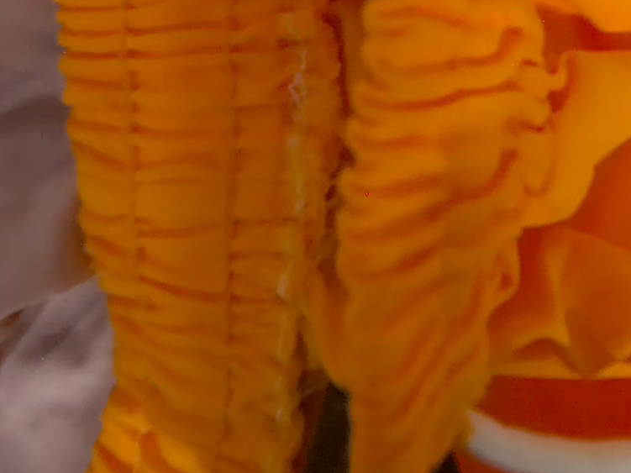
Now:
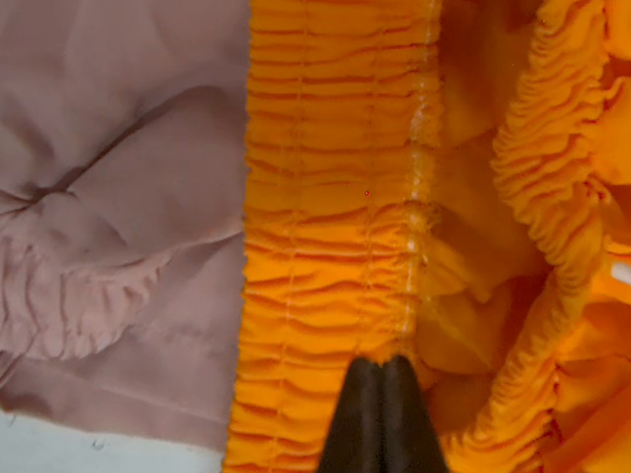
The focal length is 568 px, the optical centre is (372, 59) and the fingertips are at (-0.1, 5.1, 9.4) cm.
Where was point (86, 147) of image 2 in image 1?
out of view
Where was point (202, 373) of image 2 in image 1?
[75, 466]
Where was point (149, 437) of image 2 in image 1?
out of view
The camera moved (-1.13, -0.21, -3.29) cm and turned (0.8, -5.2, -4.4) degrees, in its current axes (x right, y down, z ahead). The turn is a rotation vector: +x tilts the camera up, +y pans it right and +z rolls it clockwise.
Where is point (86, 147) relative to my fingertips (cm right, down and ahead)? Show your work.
Match in image 1: out of view, so can't triangulate
Depth ≈ 14.1 cm
Right of the camera ≈ -7.1 cm
Down from the camera ≈ 2.0 cm
Offset = (right, down, depth) − fingertips = (-7.1, 2.0, 14.1) − (-0.1, 5.1, 9.4) = (-7.0, -3.1, 4.7) cm
Would the fingertips close on that exact spot? no
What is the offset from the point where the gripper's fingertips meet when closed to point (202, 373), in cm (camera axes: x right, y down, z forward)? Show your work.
Match in image 1: (75, 466)
Lens distortion: small
Without the rotation = (75, 466) rotated by (-0.8, 5.2, 4.4) degrees = (106, 438)
Shift in x = 106 − 202 = -96 px
Pixels from centre = 106 − 372 = -266 px
Depth = (focal length × move right − pixels from centre × move ahead) / shift = (568 × (-1.13) − (-266) × (-3.29)) / (-96) = (-641.84 − 875.14) / (-96) = -1516.98 / (-96) = 15.8 cm
Right of the camera ≈ -4.8 cm
Down from the camera ≈ 8.2 cm
Offset = (right, down, depth) − fingertips = (-4.8, 8.2, 15.8) − (-0.1, 5.1, 9.4) = (-4.7, 3.1, 6.4) cm
Would the fingertips close on that exact spot? no
